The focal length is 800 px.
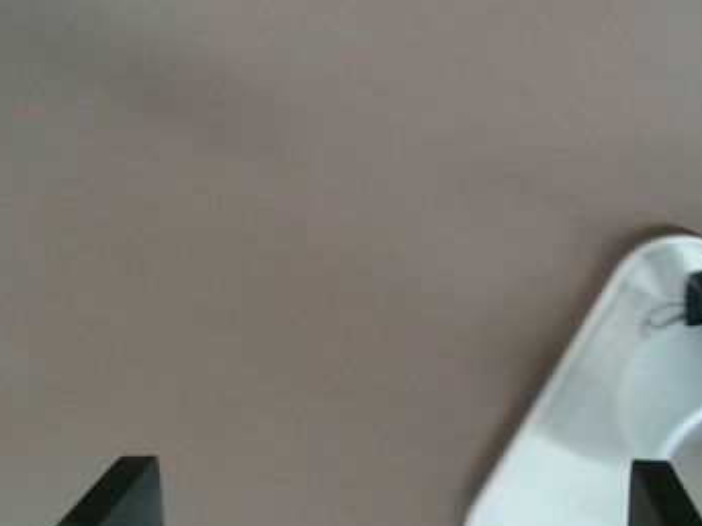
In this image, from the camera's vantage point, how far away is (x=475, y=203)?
0.382m

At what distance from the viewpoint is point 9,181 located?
0.404 m

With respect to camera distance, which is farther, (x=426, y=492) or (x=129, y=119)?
(x=426, y=492)

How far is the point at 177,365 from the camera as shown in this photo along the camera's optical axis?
0.429m

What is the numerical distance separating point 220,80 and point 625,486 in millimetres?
298

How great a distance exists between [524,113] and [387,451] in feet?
0.638

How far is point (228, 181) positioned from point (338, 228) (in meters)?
0.058

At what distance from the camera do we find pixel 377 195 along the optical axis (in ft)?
1.266

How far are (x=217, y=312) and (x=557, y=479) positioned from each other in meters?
0.201

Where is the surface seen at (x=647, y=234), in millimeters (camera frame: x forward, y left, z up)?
(378, -147, 14)

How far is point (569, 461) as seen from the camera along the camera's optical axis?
16.56 inches

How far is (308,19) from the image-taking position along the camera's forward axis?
36.1cm

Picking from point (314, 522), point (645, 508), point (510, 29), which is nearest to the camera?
point (645, 508)

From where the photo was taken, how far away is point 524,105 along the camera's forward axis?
36.3cm

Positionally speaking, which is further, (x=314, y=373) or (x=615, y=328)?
(x=314, y=373)

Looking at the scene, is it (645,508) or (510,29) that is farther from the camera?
(510,29)

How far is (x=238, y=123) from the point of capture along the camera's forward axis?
38.1 centimetres

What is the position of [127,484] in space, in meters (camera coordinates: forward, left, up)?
(0.146, 0.038, -0.038)

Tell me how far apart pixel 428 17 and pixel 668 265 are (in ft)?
0.547

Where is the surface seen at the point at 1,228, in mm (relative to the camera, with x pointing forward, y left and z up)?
(413, 171, 18)

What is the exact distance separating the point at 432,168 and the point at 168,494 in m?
0.233

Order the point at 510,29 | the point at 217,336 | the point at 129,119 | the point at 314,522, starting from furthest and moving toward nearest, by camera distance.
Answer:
the point at 314,522, the point at 217,336, the point at 129,119, the point at 510,29

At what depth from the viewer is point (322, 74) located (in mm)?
369
